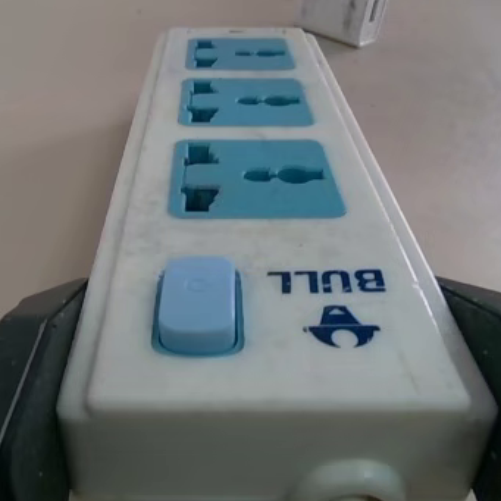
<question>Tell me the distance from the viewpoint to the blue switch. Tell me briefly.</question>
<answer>Somewhere near 0.078m.</answer>
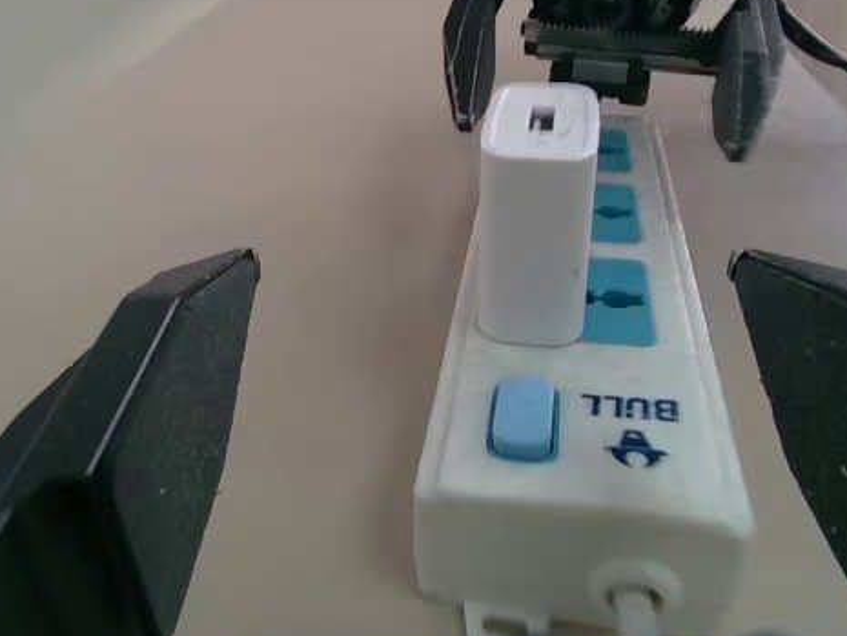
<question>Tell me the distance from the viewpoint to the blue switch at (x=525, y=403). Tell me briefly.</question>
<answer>Somewhere near 0.142m.</answer>
